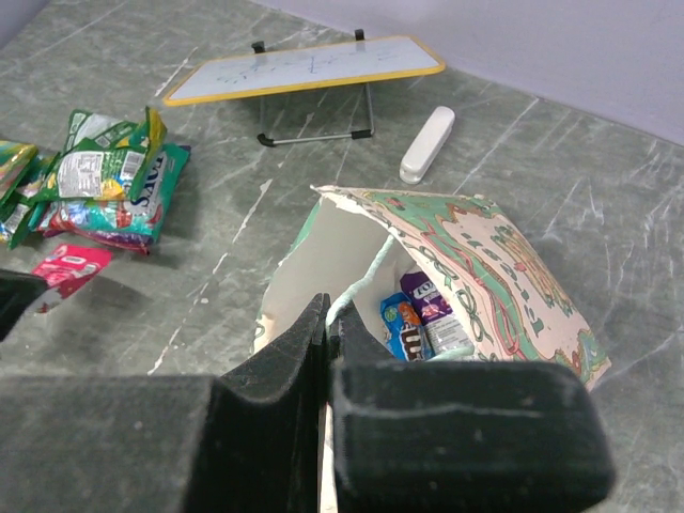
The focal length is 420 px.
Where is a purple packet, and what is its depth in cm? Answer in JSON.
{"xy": [447, 336], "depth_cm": 44.4}
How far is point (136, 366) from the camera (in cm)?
46.8
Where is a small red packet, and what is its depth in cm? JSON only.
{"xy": [72, 266], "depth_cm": 44.4}
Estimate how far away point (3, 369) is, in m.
0.47
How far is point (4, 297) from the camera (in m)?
0.35
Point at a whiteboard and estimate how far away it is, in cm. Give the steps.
Position in the image: (400, 56)
Edges: (180, 84), (432, 52)
Span in the image = sqrt((432 - 180)^2 + (84 - 52)^2) = 254 px
Physical span: about 29.7 cm
Distance from the camera = focal length * physical span / span in the image = 420 * 29.7 / 254 = 49.1 cm
